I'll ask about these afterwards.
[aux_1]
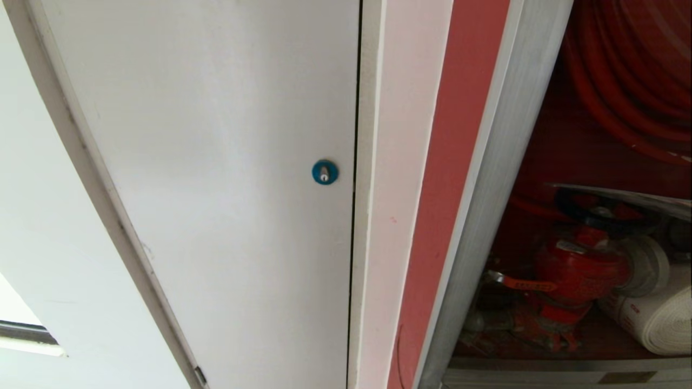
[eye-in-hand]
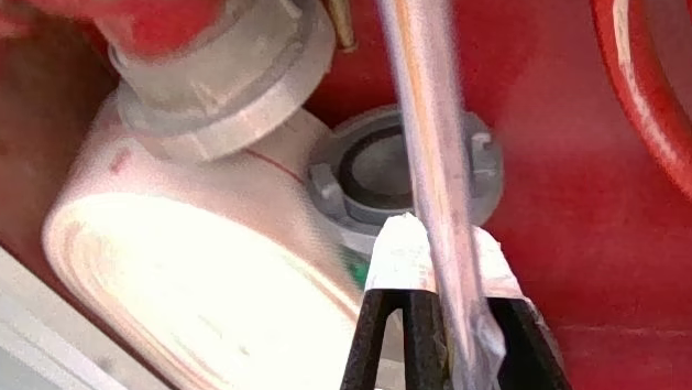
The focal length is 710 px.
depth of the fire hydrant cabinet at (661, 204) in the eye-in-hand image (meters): 0.437
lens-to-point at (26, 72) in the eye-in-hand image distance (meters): 0.443
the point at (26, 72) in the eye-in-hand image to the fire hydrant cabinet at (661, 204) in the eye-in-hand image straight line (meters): 0.390
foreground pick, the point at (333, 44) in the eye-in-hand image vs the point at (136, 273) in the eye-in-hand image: point at (333, 44) in the eye-in-hand image
